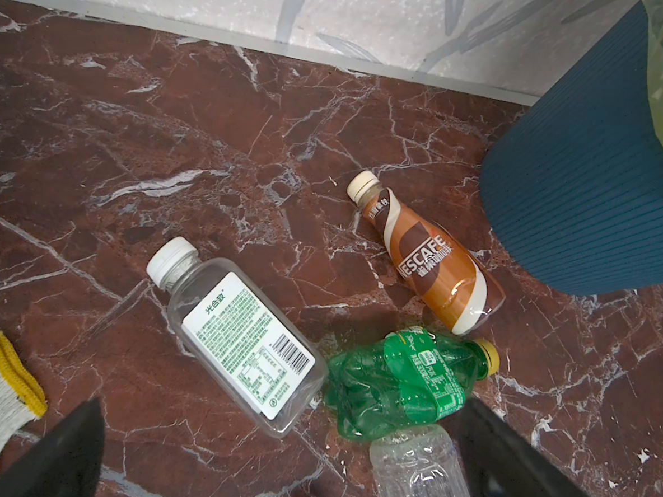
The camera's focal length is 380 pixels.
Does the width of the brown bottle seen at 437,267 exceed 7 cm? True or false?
False
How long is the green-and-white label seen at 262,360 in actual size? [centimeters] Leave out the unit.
9.2
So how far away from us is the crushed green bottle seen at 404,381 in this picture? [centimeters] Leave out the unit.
30.0
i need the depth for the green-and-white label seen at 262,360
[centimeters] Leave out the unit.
28.2
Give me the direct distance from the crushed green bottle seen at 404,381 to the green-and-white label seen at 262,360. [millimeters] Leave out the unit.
116
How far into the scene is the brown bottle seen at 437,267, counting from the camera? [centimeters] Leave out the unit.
33.0
